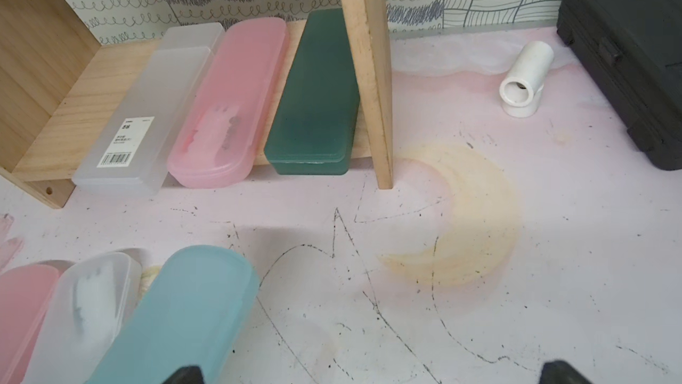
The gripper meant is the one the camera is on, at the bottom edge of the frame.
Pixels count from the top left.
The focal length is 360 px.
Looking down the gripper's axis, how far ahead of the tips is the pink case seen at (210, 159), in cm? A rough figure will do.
22 centimeters.
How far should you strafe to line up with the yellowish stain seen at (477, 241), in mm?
Right by 97 millimeters.
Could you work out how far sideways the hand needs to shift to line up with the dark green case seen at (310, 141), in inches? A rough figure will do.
Left by 2 inches.
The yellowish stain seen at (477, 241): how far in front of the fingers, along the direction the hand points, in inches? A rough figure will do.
8 inches.
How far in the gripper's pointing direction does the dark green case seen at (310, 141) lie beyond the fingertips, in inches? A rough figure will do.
8 inches.
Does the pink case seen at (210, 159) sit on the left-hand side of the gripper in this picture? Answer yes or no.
Yes.
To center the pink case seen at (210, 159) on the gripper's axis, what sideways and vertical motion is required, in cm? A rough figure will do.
Left by 14 centimeters; down by 4 centimeters.
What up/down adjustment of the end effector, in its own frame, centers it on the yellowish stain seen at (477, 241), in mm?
Down by 104 millimeters.
